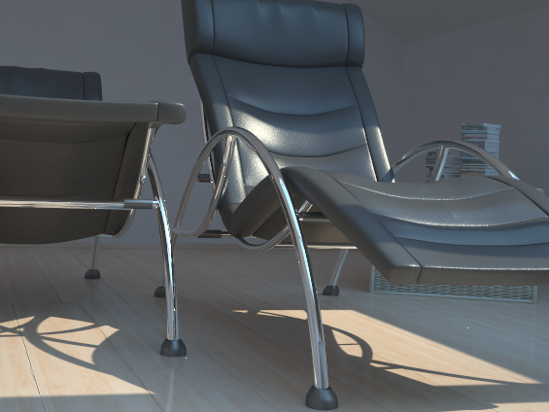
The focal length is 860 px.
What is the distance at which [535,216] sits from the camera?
7.32ft

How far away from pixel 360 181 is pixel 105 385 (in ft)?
2.74

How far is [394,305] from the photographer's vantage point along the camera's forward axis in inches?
141

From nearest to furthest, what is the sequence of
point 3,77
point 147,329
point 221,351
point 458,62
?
1. point 221,351
2. point 147,329
3. point 3,77
4. point 458,62

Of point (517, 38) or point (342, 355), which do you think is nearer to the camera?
point (342, 355)

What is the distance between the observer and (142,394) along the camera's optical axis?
1999 mm

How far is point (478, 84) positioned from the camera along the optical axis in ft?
17.7

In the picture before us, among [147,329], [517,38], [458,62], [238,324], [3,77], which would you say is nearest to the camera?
[147,329]

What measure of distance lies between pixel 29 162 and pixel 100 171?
24 cm

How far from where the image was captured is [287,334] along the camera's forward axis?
283 cm

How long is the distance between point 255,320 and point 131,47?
9.96 feet

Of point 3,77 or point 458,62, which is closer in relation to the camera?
point 3,77

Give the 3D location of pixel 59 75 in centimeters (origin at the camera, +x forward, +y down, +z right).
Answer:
(377, -57, -94)

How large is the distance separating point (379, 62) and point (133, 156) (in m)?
3.80

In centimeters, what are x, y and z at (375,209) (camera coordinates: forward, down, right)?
(208, 1, 24)

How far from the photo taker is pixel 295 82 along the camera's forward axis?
11.1ft

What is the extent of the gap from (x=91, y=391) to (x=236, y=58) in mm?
1718

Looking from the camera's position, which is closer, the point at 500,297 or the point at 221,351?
the point at 221,351

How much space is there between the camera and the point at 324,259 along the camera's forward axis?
5445 millimetres

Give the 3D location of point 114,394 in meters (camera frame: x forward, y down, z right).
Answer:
(2.00, 0.44, -0.37)

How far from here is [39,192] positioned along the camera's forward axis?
2751 mm

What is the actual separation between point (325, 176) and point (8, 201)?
0.95 m

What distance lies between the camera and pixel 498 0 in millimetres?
4985
